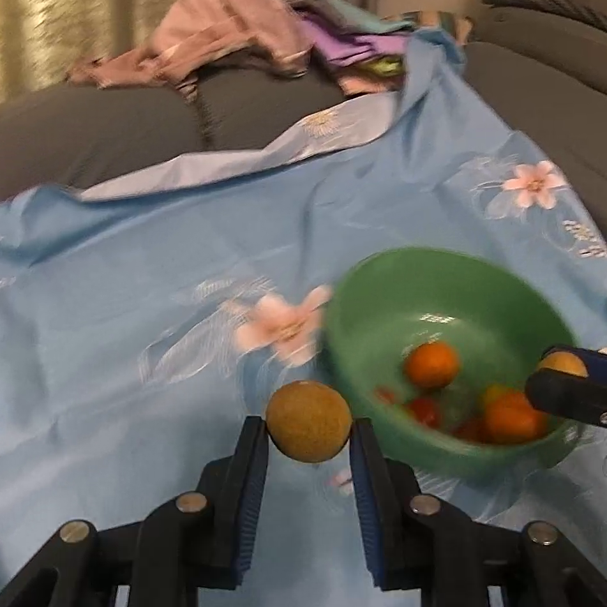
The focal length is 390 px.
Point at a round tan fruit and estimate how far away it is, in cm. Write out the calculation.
Location: (309, 429)
Edge pixels: (293, 459), (323, 384)
Size in the image = √((323 - 293)² + (459 - 384)²) = 81 px
True size ≈ 2.5 cm
Distance from the camera = focal length · true size / size in the image = 390 · 2.5 / 81 = 12.0 cm
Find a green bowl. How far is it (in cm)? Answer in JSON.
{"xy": [376, 291], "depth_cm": 32.9}
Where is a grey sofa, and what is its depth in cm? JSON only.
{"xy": [600, 125], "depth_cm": 56.8}
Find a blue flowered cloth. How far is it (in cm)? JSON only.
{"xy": [89, 310], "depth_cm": 35.2}
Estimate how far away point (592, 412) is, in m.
0.12
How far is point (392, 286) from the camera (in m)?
0.34
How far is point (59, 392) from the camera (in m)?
0.26
